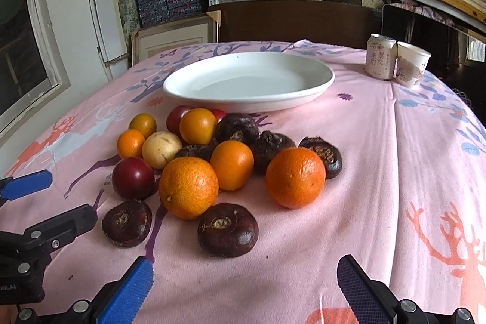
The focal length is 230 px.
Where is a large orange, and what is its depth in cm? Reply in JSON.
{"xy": [188, 187], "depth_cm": 15.2}
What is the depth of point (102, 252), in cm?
16.0
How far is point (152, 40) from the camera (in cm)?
114.0
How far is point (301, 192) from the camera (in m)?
0.155
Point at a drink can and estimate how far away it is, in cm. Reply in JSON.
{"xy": [379, 56], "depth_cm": 33.3}
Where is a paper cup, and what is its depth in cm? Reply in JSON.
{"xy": [411, 63], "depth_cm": 29.8}
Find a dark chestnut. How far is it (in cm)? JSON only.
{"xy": [227, 230], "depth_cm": 14.7}
